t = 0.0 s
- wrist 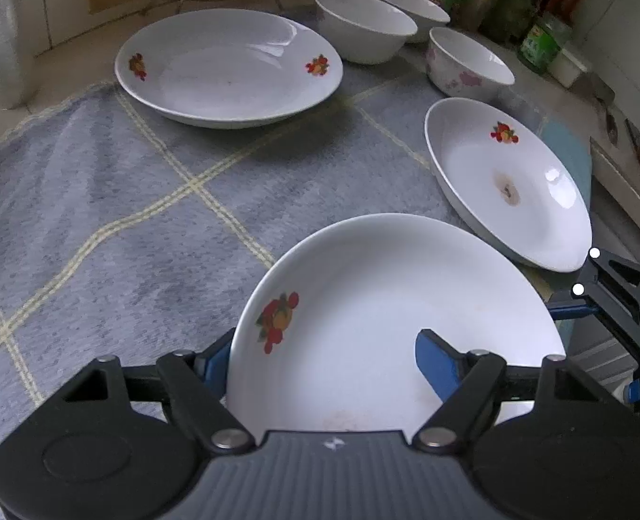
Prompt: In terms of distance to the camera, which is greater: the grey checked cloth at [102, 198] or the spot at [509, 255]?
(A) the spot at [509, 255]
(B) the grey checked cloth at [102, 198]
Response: A

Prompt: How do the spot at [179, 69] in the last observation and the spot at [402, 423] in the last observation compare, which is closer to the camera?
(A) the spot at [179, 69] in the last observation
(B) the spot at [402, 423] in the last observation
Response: B

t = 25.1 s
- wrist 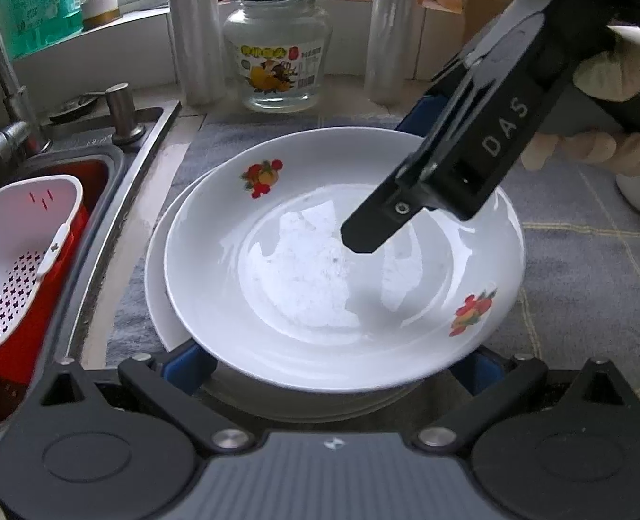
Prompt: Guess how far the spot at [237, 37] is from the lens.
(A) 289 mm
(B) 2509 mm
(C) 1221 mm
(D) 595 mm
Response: A

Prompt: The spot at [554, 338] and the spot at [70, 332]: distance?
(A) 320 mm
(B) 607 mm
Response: A

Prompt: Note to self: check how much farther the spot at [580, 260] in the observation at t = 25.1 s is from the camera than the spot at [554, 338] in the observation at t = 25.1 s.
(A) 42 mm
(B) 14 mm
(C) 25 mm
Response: A

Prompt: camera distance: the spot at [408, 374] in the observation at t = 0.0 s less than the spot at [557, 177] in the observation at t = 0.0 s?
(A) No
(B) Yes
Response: B

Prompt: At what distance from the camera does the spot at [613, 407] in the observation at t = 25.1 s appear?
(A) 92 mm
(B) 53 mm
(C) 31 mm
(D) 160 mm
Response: B

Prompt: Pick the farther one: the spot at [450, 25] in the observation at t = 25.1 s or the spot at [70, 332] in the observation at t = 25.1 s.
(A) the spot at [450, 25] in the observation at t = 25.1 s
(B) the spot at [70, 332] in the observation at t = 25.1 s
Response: A

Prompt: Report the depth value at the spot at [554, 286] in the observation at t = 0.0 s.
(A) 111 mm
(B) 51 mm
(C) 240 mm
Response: C

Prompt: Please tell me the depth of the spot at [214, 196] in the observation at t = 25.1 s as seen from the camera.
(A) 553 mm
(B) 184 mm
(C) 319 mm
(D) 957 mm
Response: B

